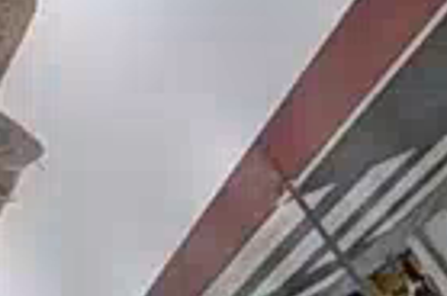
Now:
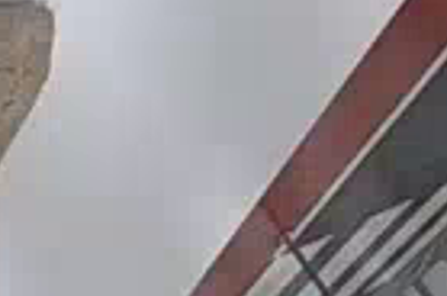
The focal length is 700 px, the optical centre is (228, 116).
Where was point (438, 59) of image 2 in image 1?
[443, 7]
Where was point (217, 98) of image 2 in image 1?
[217, 25]
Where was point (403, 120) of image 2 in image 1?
[407, 69]
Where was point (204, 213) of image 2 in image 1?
[206, 144]
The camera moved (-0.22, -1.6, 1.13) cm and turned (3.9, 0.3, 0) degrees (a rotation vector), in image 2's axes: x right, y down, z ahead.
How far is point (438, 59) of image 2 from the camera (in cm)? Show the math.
In image 1: (443, 7)
Lens distortion: small
Without the rotation = (443, 7) rotated by (-3.9, -0.3, 0) degrees = (437, 55)
Disparity in y = 55 - 59 = -4 px, too small to triangulate
Estimated depth ≈ 316.2 cm
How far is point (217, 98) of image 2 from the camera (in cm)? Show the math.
In image 1: (217, 25)
Lens distortion: small
Without the rotation = (217, 25) rotated by (-3.9, -0.3, 0) degrees = (213, 73)
Disparity in y = 73 - 98 = -25 px
Pixels from centre = 73 - 116 = -43 px
Depth = (focal length × move down - pixels from centre × move ahead) / disparity = (700 × (-1.6) - (-43) × 1.13) / (-25) = (-1120 - (-48.59)) / (-25) = -1071.41 / (-25) = 42.9 cm
